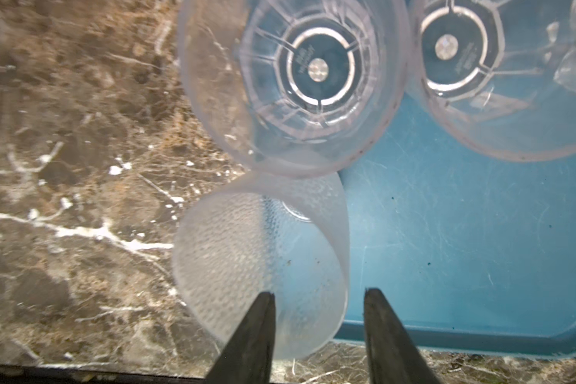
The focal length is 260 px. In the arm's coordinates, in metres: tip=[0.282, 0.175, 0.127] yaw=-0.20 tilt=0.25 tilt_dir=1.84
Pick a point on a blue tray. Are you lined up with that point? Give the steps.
Blue tray: pixel (496, 249)
Spot straight below the gripper: (336, 190)
Offset right in the picture ≈ 0.123 m
Offset up in the picture ≈ -0.038 m
Picture right, in the arm's axes = (cos(yaw), sin(yaw)) = (cos(-0.20), sin(-0.20)) = (0.980, -0.199)
Picture up, in the arm's axes = (-sin(yaw), cos(yaw)) = (0.199, 0.980)
Move = offset right × picture right + offset up × picture up = 0.123 × (0.980, -0.199) + (-0.038) × (0.199, 0.980) = (0.113, -0.062) m
New position = tip + move = (0.282, 0.175) + (0.113, -0.062) = (0.395, 0.113) m
Distance to move = √(0.113² + (-0.062)²) = 0.129 m
Lined up (within 0.02 m)? 0.129 ≥ 0.02, so no
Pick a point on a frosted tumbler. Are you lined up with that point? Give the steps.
Frosted tumbler: pixel (295, 28)
Spot straight below the gripper: (336, 190)
Offset right in the picture ≈ -0.029 m
Offset up in the picture ≈ 0.106 m
Picture right, in the arm's axes = (cos(yaw), sin(yaw)) = (cos(-0.20), sin(-0.20)) = (0.980, -0.199)
Picture up, in the arm's axes = (-sin(yaw), cos(yaw)) = (0.199, 0.980)
Move = offset right × picture right + offset up × picture up = -0.029 × (0.980, -0.199) + 0.106 × (0.199, 0.980) = (-0.007, 0.110) m
New position = tip + move = (0.282, 0.175) + (-0.007, 0.110) = (0.275, 0.285) m
Distance to move = √((-0.007)² + 0.110²) = 0.110 m
Lined up (within 0.02 m)? 0.110 ≥ 0.02, so no
